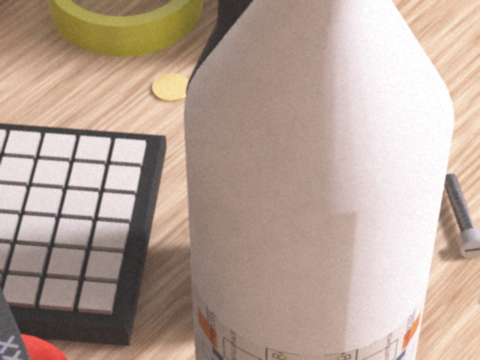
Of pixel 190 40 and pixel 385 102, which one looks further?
pixel 190 40

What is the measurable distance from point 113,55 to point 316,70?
0.408 meters

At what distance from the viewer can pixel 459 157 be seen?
0.747m

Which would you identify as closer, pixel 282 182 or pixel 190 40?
pixel 282 182

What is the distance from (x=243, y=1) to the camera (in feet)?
1.734

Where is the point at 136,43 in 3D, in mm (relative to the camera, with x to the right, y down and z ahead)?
(-60, -79, 791)

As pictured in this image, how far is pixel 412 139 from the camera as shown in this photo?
1.387 ft

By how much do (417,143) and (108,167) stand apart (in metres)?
0.324

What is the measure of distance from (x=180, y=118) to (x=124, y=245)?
0.348 ft

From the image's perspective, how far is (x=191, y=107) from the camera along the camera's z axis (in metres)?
0.443

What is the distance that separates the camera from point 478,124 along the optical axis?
76.2 centimetres

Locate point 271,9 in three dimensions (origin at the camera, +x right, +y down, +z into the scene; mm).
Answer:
(9, -50, 407)

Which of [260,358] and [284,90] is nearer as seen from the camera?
[284,90]

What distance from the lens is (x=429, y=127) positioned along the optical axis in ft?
1.407

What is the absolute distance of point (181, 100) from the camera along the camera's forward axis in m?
0.776

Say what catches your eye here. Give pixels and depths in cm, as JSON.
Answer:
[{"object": "coin", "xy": [170, 88], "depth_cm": 77.9}]

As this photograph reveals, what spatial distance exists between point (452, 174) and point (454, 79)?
0.083 metres

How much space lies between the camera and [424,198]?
439mm
